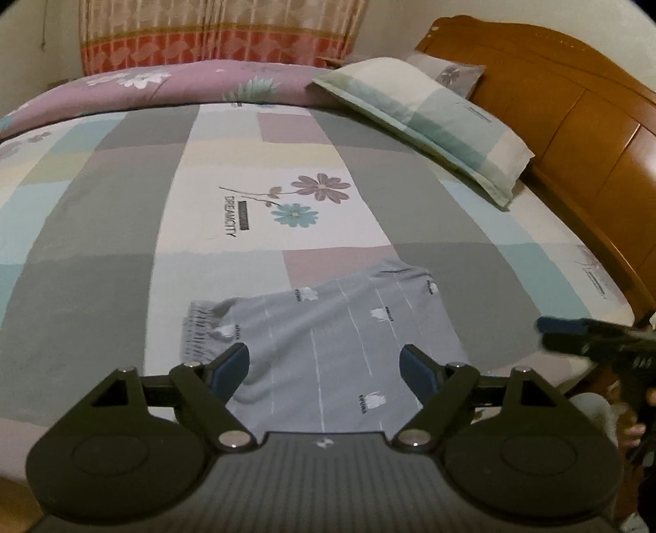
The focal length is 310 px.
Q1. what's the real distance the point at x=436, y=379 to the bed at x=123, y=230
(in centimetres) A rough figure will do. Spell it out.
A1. forty-five centimetres

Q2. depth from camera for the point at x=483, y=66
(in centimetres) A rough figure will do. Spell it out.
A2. ninety-seven centimetres

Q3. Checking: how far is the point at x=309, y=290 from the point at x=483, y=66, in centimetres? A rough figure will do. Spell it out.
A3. one hundred thirty-three centimetres

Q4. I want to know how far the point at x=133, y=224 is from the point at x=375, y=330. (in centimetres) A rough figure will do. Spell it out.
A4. thirty-seven centimetres

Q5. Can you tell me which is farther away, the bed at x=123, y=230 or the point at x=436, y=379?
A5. the bed at x=123, y=230

